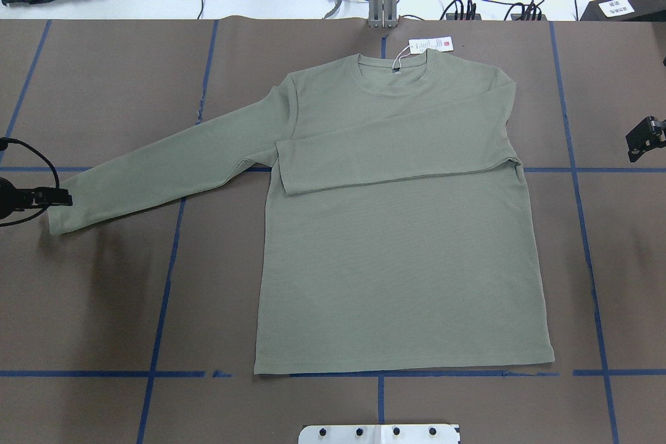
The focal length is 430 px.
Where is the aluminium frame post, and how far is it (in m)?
(381, 13), 0.989 m
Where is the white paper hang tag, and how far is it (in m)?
(442, 43), 1.018 m
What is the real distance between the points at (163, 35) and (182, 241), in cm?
53.1
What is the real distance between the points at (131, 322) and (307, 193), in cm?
39.8
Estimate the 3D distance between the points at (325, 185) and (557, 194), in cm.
47.6
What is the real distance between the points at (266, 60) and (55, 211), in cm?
53.2
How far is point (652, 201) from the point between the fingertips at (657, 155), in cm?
18.3
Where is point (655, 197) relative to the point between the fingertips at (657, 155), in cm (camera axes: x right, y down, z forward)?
8.9, 6.2, 15.2
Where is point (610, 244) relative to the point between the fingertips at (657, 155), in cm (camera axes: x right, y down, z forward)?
-2.4, 15.8, 11.3
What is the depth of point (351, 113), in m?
0.943
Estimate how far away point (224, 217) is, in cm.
85.8
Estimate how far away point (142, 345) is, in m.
0.767
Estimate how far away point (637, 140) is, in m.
0.669
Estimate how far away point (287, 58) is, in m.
0.997
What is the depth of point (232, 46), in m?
0.995
